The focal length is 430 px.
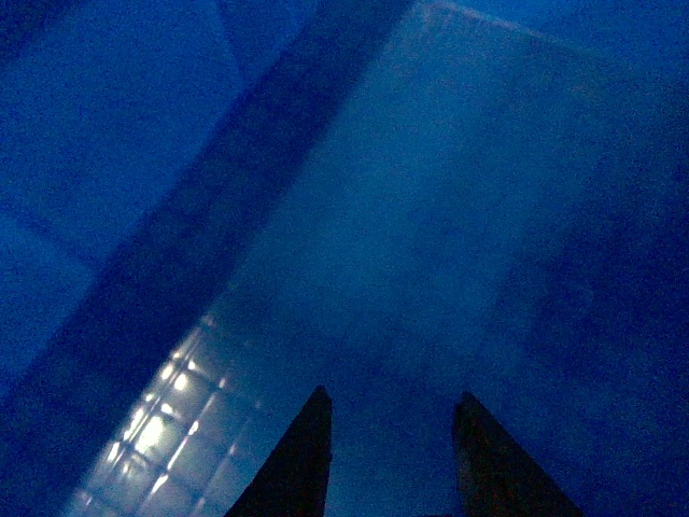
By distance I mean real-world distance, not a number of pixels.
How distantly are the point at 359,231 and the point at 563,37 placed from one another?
19.7cm

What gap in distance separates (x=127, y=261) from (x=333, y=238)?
0.370ft

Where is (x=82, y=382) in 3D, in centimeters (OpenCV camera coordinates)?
(-13.6, 5.8, 21.8)

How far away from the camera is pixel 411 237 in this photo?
0.237 m

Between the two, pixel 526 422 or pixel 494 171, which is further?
pixel 494 171

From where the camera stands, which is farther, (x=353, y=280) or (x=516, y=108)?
(x=516, y=108)

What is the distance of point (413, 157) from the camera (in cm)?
25.6

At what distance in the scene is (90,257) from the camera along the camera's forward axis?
220 millimetres

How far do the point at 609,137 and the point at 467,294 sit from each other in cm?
14.0

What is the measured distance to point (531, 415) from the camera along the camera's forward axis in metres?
0.196

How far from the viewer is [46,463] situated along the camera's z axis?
0.666ft

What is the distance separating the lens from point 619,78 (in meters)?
0.276

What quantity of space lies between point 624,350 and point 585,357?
23 millimetres

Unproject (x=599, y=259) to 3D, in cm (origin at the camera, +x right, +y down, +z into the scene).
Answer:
(13.2, -0.5, 23.0)

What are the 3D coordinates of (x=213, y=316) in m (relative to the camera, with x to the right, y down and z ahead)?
(-0.068, 0.024, 0.213)

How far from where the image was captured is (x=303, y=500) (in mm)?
68

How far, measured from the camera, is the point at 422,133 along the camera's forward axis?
262 mm

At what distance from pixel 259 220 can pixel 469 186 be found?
121 mm

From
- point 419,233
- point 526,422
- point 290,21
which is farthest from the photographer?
point 290,21

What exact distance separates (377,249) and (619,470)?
15.0cm

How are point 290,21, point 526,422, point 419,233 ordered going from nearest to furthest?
point 526,422, point 419,233, point 290,21

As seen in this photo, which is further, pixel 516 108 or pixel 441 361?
pixel 516 108

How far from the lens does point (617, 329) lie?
0.219 metres
